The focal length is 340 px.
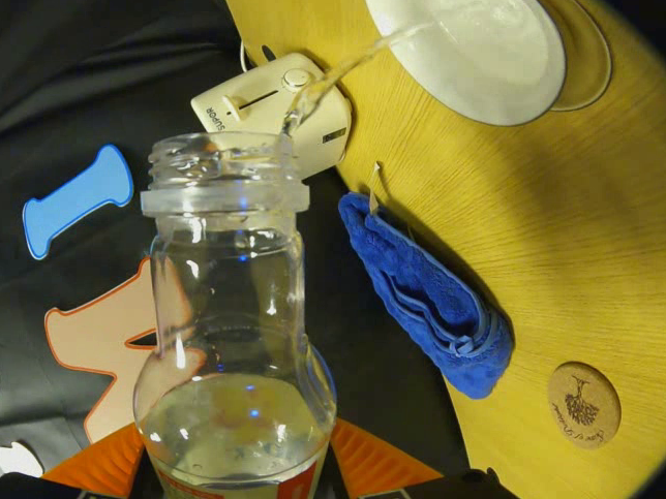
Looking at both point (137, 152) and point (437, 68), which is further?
point (137, 152)

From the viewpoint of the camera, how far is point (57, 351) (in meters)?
0.39

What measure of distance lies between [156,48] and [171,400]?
23.61 inches

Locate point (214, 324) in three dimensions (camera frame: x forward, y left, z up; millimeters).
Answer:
(79, 30, -22)

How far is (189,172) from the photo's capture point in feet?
0.24

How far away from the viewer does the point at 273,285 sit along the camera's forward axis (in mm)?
84

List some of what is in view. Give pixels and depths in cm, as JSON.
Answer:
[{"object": "bottle", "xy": [234, 349], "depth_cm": 8.0}]

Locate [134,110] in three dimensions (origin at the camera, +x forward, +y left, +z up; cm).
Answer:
(43.0, 30.4, 27.5)

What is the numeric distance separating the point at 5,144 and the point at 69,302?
1.268ft

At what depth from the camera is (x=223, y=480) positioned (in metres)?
0.07

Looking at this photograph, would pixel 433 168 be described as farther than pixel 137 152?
No

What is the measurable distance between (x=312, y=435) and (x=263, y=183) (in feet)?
0.27

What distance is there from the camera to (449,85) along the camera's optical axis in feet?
0.65

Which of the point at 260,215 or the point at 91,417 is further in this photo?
the point at 91,417

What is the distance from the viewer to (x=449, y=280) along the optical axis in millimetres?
321

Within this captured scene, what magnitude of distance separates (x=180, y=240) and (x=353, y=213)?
0.37m

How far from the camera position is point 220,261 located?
77 mm

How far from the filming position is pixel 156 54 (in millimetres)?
409
